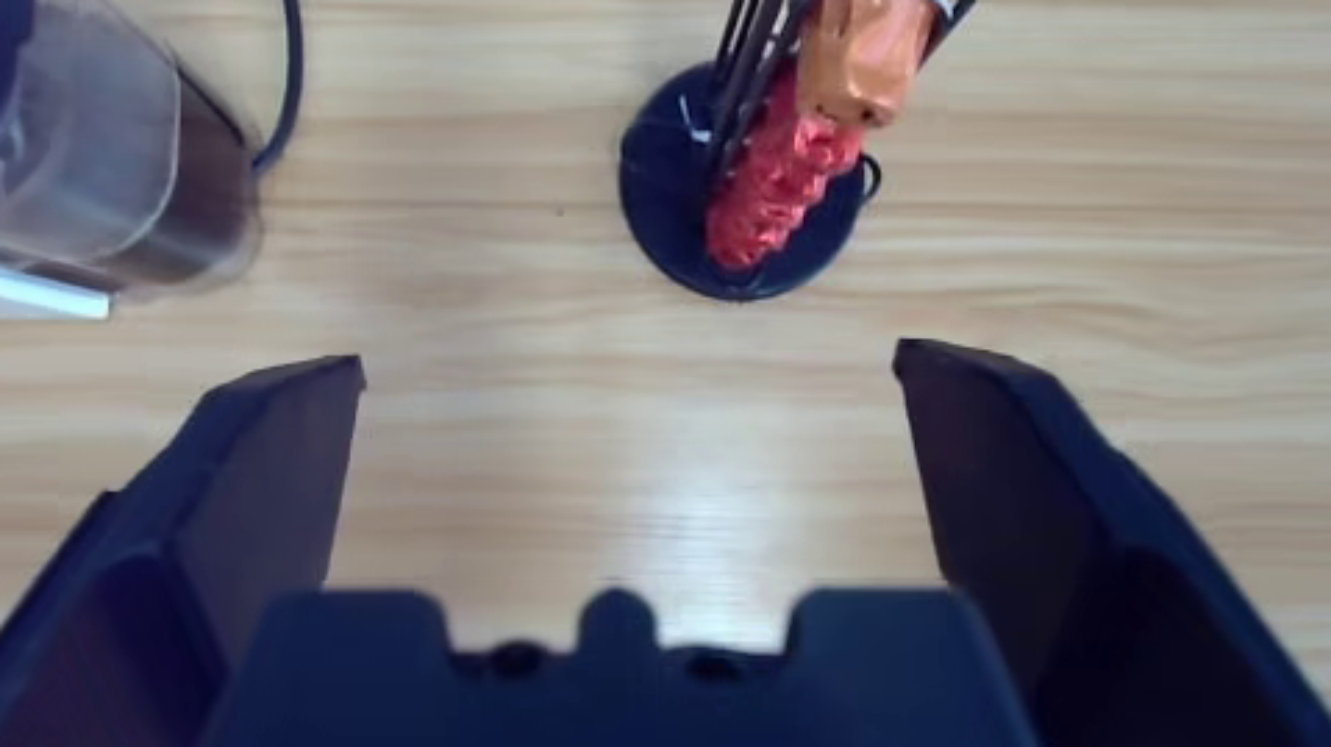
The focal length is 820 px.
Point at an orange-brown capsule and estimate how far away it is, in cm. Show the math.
Pixel: (865, 26)
Endpoints: (800, 29), (917, 65)
Size in the image = sqrt((917 - 800)^2 + (65 - 29)^2) = 122 px
True size ≈ 2.7 cm
Distance from the camera = focal length * true size / size in the image = 820 * 2.7 / 122 = 18.1 cm
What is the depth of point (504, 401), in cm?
37.2
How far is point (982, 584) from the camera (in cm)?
10.1
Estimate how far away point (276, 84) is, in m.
0.375
